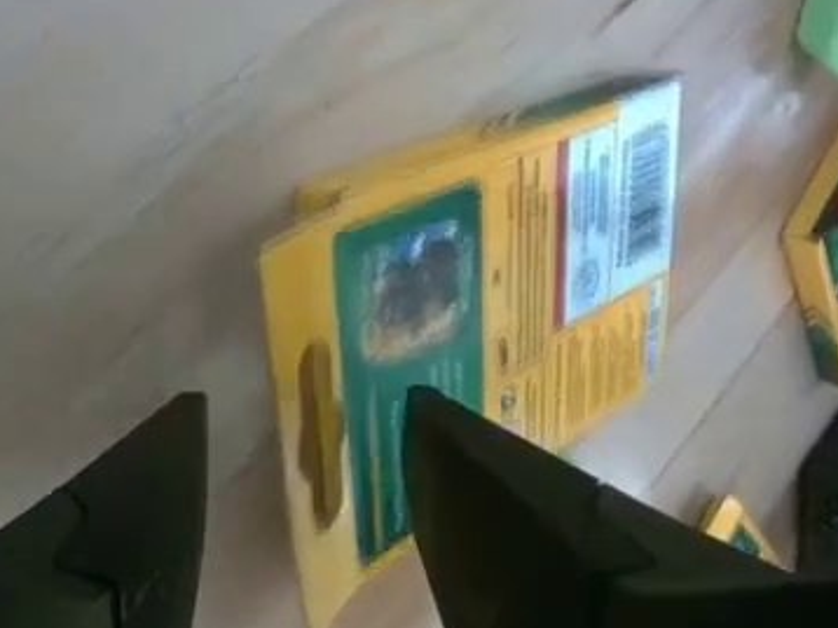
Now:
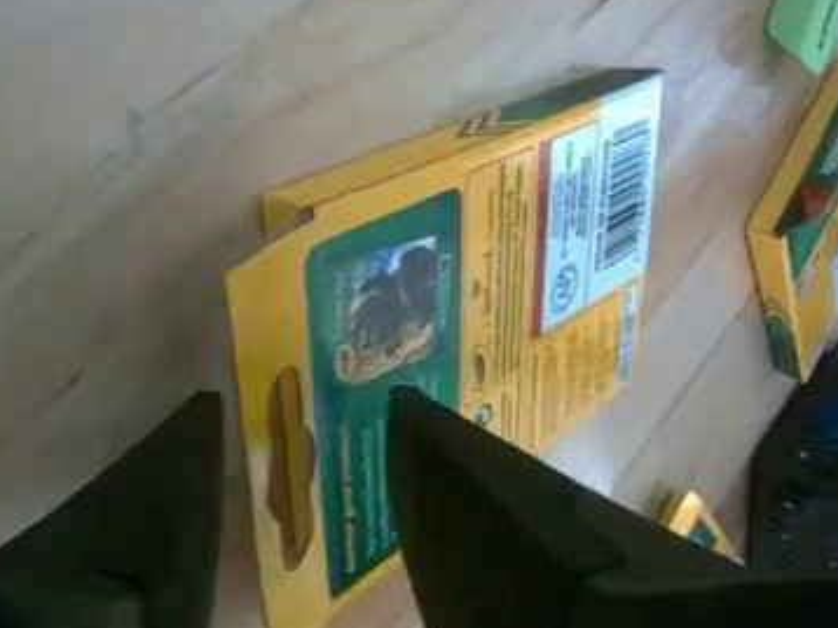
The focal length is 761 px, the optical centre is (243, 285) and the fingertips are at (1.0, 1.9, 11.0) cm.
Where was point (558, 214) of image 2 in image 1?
[577, 210]
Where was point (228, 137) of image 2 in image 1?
[264, 131]
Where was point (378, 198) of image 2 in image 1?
[400, 186]
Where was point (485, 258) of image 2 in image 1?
[506, 249]
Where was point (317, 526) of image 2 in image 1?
[346, 491]
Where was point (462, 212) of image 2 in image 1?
[482, 203]
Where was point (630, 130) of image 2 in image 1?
[649, 131]
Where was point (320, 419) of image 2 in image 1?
[348, 390]
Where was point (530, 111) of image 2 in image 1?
[548, 111]
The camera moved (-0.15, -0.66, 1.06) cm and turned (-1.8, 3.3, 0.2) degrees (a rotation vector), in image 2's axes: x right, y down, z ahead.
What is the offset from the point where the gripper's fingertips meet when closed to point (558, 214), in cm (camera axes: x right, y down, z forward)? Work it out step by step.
Match in image 1: (577, 210)
Lens distortion: small
Without the rotation = (577, 210) rotated by (1.8, -3.3, -0.2) degrees = (527, 187)
Shift in x = 527 − 558 = -31 px
Pixels from centre = 527 − 243 = 284 px
Depth = (focal length × move right − pixels from centre × move ahead) ÷ shift = (761 × (-0.15) − 284 × 1.06) ÷ (-31) = (-114.15 − 301.04) ÷ (-31) = -415.19 ÷ (-31) = 13.4 cm
Right of the camera = (x − centre x) × depth ÷ focal length = (558 − 243) × 13.4 ÷ 761 = 5.5 cm
Down from the camera = (y − centre y) × depth ÷ focal length = (214 − 285) × 13.4 ÷ 761 = -1.3 cm
Offset = (right, down, depth) − fingertips = (5.5, -1.3, 13.4) − (1.0, 1.9, 11.0) = (4.5, -3.2, 2.4) cm
Between the fingers? no
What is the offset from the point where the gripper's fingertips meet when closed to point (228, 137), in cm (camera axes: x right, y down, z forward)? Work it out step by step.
Match in image 1: (264, 131)
Lens distortion: small
Without the rotation = (264, 131) rotated by (1.8, -3.3, -0.2) degrees = (220, 106)
Shift in y = 106 − 137 = -31 px
Pixels from centre = 106 − 285 = -179 px
Depth = (focal length × move down − pixels from centre × move ahead) ÷ shift = (761 × (-0.66) − (-179) × 1.06) ÷ (-31) = (-502.26 − (-189.74)) ÷ (-31) = -312.52 ÷ (-31) = 10.1 cm
Right of the camera = (x − centre x) × depth ÷ focal length = (228 − 243) × 10.1 ÷ 761 = -0.2 cm
Down from the camera = (y − centre y) × depth ÷ focal length = (137 − 285) × 10.1 ÷ 761 = -2.0 cm
Offset = (right, down, depth) − fingertips = (-0.2, -2.0, 10.1) − (1.0, 1.9, 11.0) = (-1.2, -3.9, -0.9) cm
Between the fingers? no
